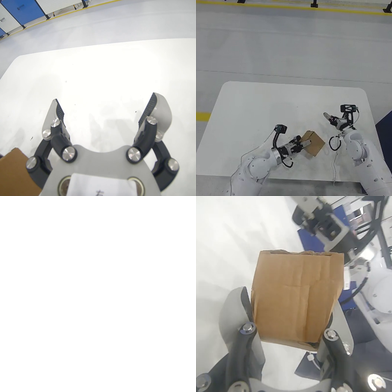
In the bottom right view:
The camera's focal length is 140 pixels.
I'd like to know the width of the carton seen at <294, 287>. Use cm. Roughly is fine. Format: JSON
=> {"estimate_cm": 7}
